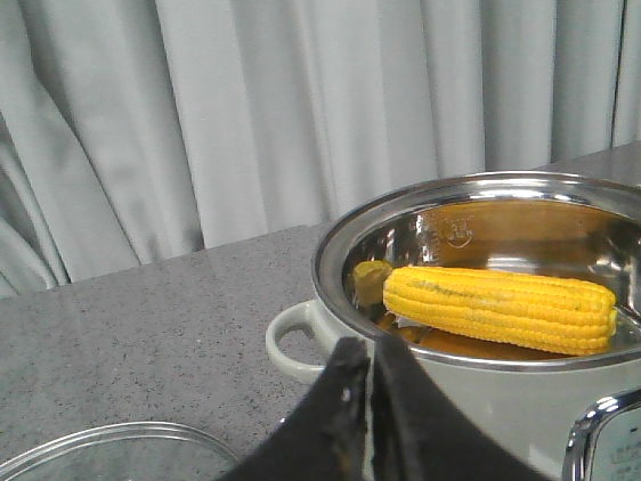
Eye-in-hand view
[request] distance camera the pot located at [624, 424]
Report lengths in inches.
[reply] It's roughly 9.7 inches from the lens.
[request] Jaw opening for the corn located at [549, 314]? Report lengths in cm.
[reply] The corn located at [549, 314]: about 4.7 centimeters.
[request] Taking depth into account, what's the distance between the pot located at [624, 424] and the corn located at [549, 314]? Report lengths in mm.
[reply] Roughly 113 millimeters.
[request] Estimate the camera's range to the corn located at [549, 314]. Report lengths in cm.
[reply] Around 35.4 centimeters.
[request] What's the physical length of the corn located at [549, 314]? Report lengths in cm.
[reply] 15.4 centimeters, roughly.
